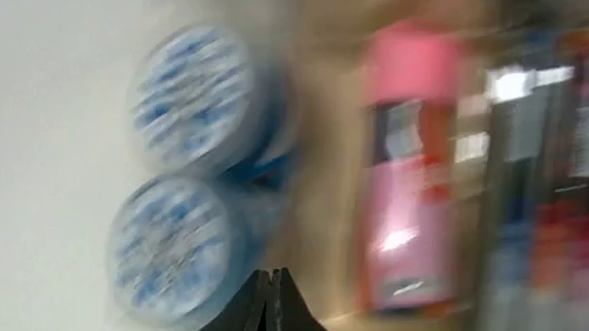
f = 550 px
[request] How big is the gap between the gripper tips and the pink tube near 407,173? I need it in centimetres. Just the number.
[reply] 9.8
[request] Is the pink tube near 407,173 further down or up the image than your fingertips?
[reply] up
